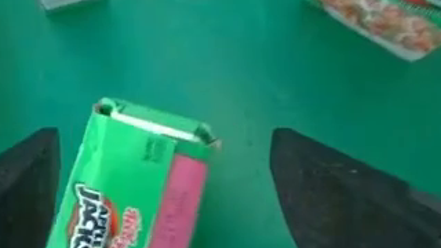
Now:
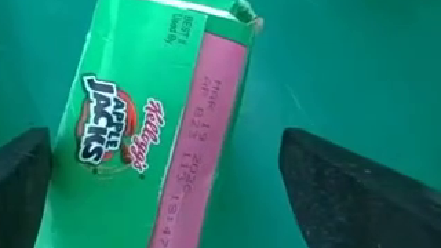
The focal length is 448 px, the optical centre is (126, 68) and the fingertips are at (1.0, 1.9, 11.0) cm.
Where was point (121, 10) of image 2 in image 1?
[107, 131]
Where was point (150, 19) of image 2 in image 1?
[130, 142]
